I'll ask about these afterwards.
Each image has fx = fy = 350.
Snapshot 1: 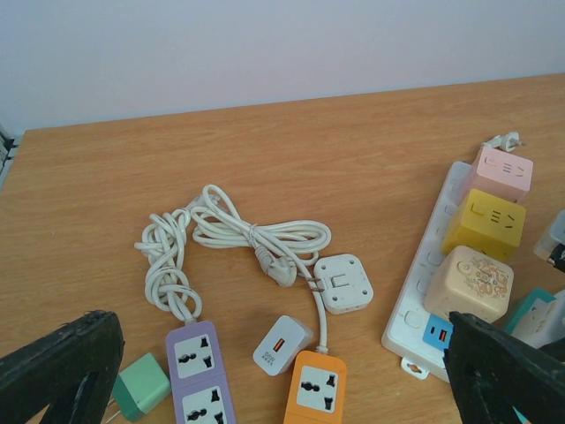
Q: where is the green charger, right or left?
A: left
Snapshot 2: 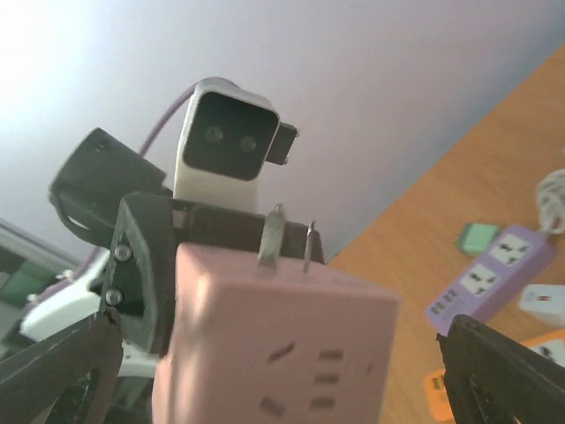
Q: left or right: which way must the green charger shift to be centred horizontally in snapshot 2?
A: left
